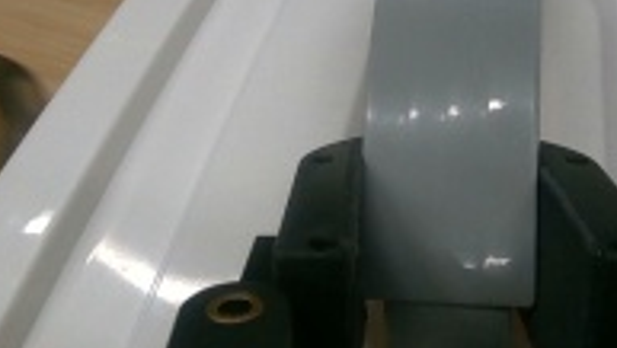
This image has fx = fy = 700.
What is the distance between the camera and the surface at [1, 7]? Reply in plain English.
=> 45.9 centimetres, roughly.
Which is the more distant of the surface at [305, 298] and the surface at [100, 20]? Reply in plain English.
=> The surface at [100, 20] is farther.
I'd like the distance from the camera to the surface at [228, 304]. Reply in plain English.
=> Its depth is about 7.2 centimetres.
